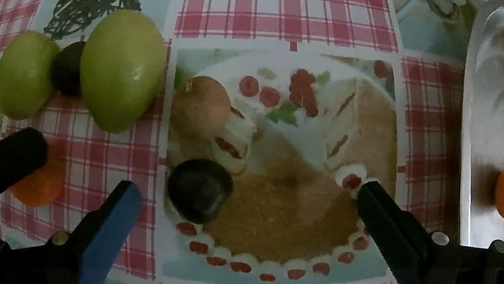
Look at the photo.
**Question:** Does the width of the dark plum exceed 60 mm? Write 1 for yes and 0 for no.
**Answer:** 0

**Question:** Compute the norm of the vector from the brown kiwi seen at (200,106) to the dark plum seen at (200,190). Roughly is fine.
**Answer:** 33 mm

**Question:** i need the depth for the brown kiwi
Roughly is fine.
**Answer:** 100 mm

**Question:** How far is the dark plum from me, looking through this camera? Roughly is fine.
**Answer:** 97 mm

